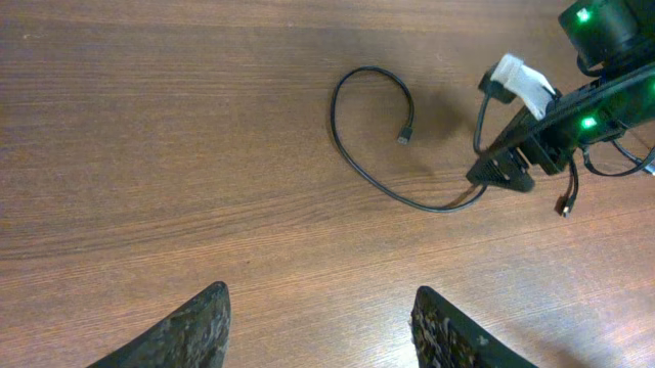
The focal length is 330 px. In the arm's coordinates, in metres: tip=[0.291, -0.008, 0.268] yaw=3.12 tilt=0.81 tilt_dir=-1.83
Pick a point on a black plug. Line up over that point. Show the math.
Black plug: pixel (405, 132)
Spot straight below the gripper: (259, 297)
Error right in the image ~ 0.183 m
Error up in the image ~ 0.221 m
Image right, in the arm's axes = (cos(yaw), sin(yaw)) = (cos(3.12), sin(3.12)) = (-1.000, 0.022)
Image up, in the arm's axes = (-sin(yaw), cos(yaw)) = (-0.022, -1.000)
Move = error right * image right + error up * image up = 0.183 * (-1.000, 0.022) + 0.221 * (-0.022, -1.000) = (-0.188, -0.217) m
New position = tip + move = (0.291, -0.008) + (-0.188, -0.217) = (0.103, -0.225) m
Length of the move = sqrt((-0.188)**2 + (-0.217)**2) = 0.287 m
Lined up already (within 0.02 m)? 0.287 >= 0.02, so no
